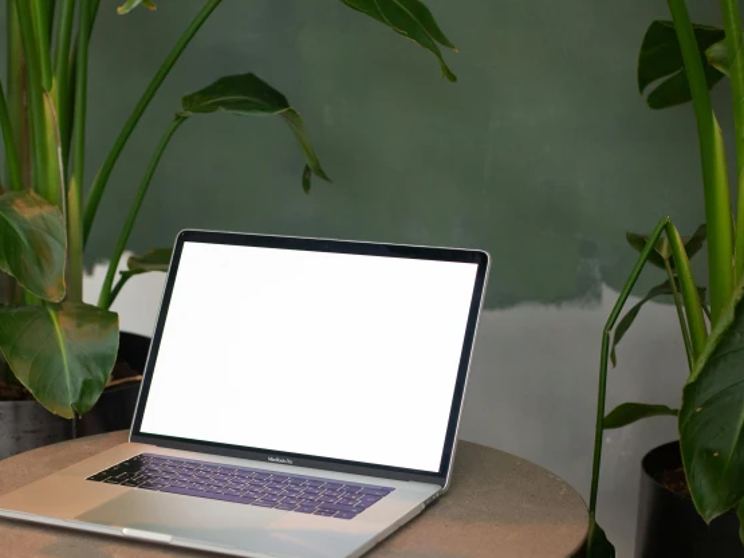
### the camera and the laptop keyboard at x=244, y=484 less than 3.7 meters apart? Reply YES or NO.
YES

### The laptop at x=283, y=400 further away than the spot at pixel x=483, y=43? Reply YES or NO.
NO

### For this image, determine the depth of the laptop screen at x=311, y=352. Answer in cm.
Close to 168 centimeters.

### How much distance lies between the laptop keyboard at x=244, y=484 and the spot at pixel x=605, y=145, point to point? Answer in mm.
My estimate is 892 millimeters.

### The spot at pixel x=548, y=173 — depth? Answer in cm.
I'd say 228 centimeters.

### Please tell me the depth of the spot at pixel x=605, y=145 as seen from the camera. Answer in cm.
I'd estimate 224 centimeters.

